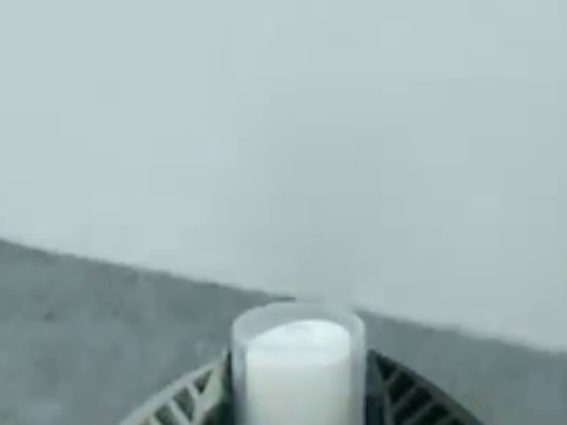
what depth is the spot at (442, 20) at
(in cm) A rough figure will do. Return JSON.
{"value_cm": 48}
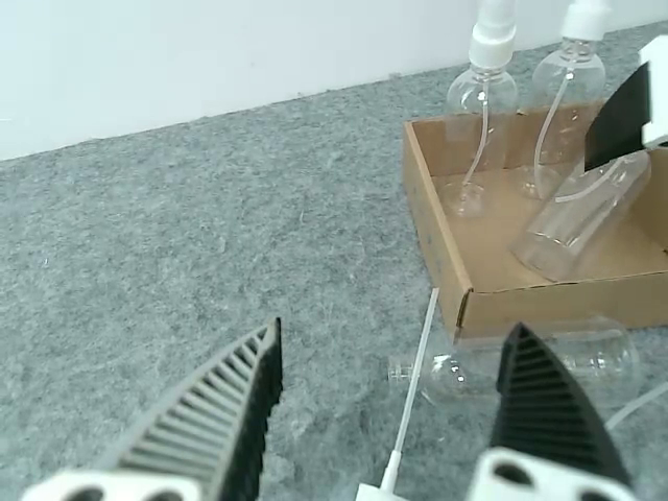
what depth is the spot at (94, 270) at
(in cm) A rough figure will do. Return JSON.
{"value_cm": 36}
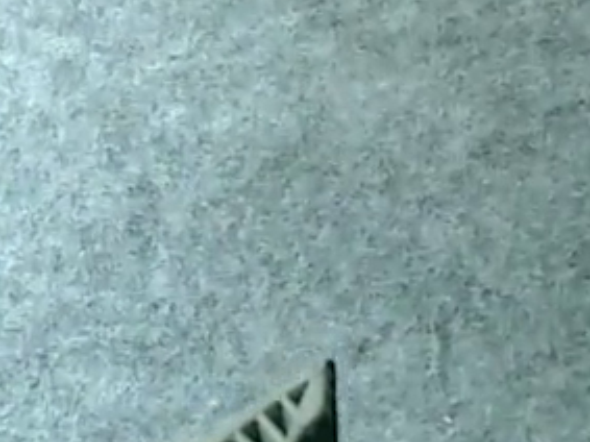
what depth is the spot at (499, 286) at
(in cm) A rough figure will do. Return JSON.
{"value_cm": 20}
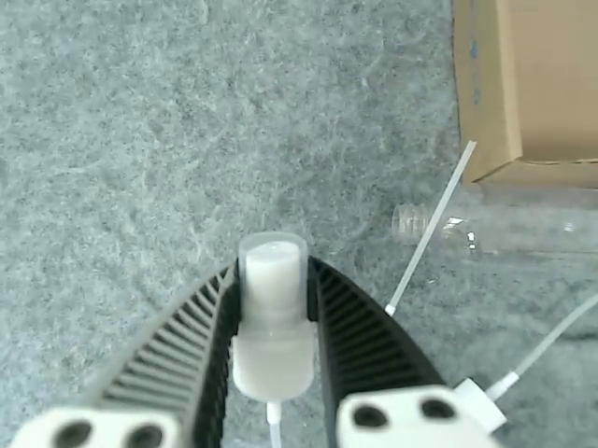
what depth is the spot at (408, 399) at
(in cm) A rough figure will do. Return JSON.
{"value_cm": 8}
